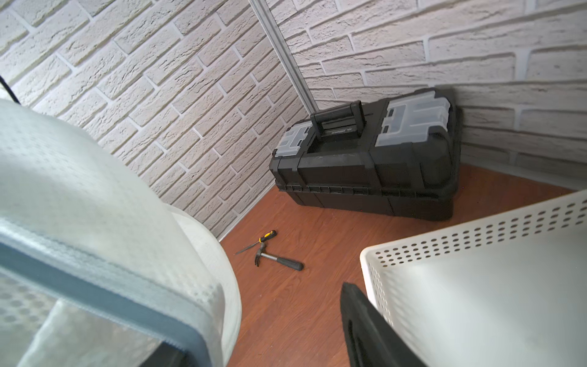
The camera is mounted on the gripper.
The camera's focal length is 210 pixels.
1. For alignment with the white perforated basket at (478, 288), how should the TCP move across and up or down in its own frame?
Right: 30 centimetres, down: 19 centimetres.
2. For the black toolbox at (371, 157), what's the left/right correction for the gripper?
Right: 16 centimetres.
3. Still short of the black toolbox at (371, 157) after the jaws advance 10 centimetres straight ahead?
Yes.
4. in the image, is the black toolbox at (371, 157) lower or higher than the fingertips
Higher.
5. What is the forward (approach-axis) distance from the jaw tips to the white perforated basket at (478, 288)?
Around 15 centimetres.
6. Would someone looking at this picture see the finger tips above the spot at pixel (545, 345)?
Yes.
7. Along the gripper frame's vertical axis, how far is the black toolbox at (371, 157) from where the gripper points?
Down: 5 centimetres.
